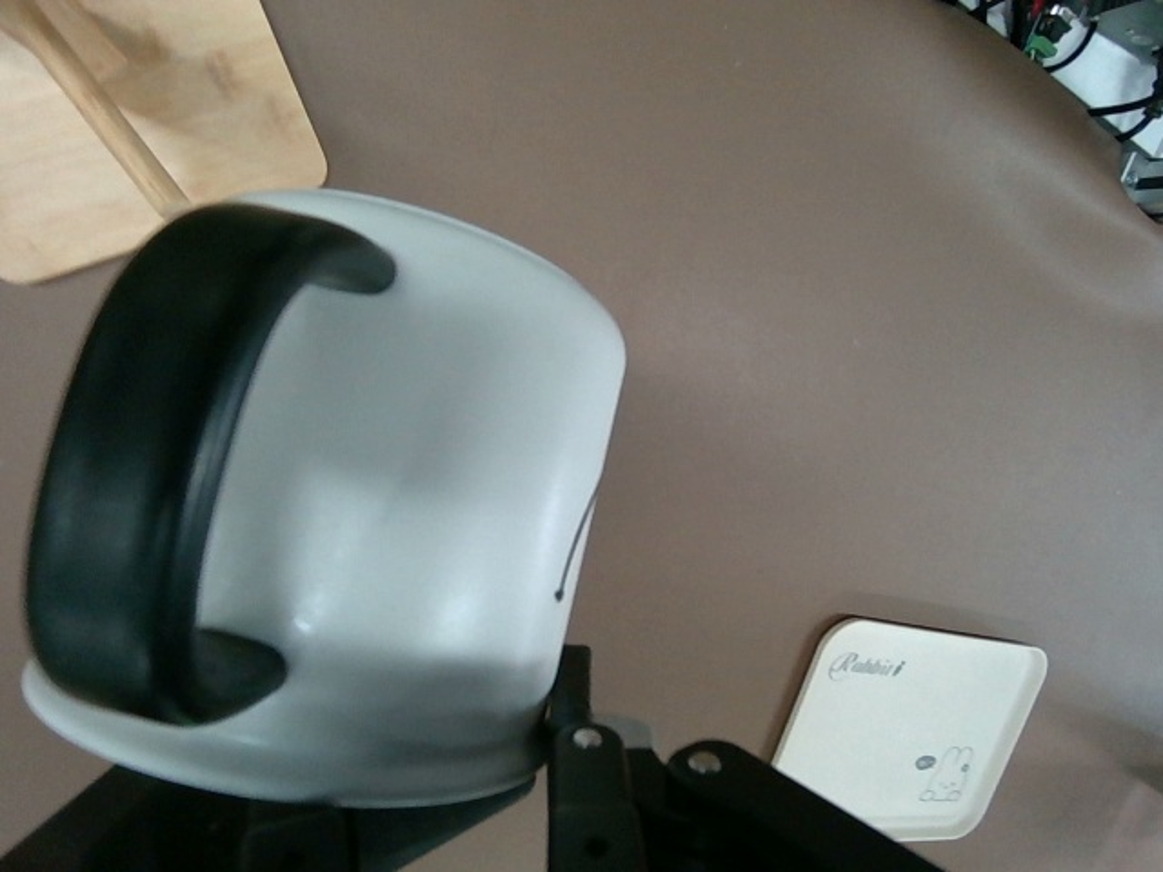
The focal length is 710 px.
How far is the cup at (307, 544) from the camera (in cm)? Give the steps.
Actual size ≈ 8.6 cm
Endpoints: (254, 796), (380, 201)
Size in pixels = sqrt((380 - 254)^2 + (796 - 201)^2) = 608 px
Depth = focal length * actual size / size in pixels = 710 * 8.6 / 608 = 10.0 cm
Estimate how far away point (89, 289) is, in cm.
34.7
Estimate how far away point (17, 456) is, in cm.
35.3
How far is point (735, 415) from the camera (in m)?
0.507
